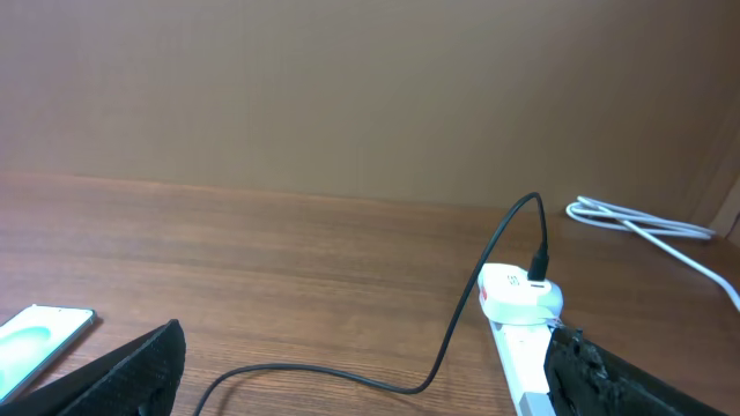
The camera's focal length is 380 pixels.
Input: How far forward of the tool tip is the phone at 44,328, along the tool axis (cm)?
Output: 17.9
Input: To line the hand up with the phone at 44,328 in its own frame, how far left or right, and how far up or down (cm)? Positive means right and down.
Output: (-28.4, 16.2)
